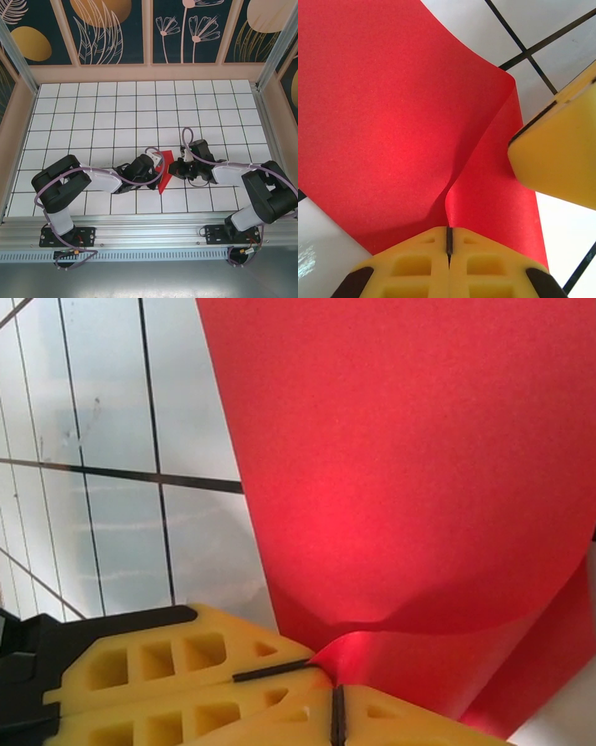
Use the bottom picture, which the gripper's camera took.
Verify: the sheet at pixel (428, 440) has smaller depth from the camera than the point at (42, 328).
Yes.
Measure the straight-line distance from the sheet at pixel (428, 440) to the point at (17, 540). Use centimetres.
~47.6 cm.
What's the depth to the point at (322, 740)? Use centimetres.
~6.8 cm.
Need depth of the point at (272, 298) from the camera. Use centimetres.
~12.6 cm.
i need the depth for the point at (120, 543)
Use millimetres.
~251 mm.
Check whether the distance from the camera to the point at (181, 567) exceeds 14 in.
No.
